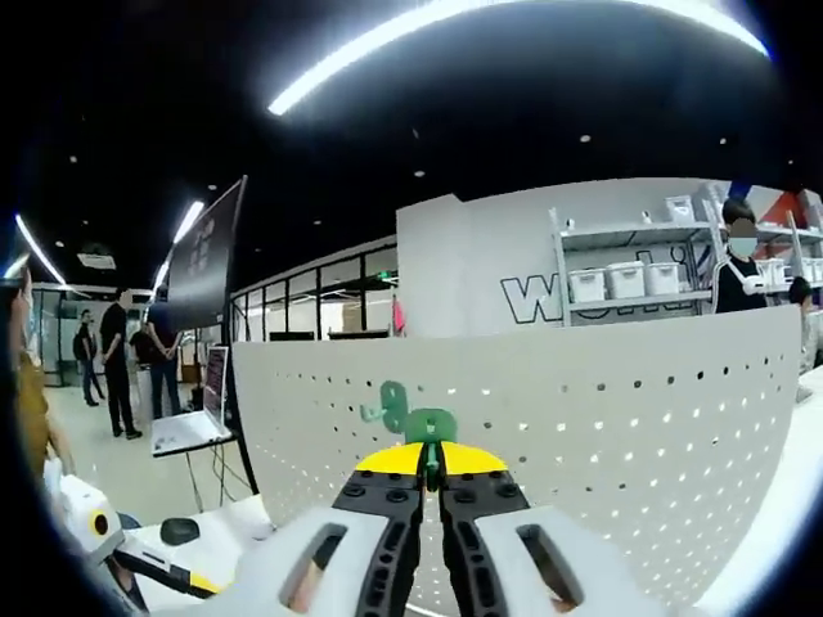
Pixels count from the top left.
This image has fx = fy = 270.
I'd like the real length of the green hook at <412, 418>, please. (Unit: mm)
~24 mm.
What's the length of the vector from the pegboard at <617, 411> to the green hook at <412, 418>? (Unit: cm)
~13.1 cm.
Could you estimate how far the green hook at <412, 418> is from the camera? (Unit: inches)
~4.9 in.
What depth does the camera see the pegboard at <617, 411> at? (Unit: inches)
~5.4 in.
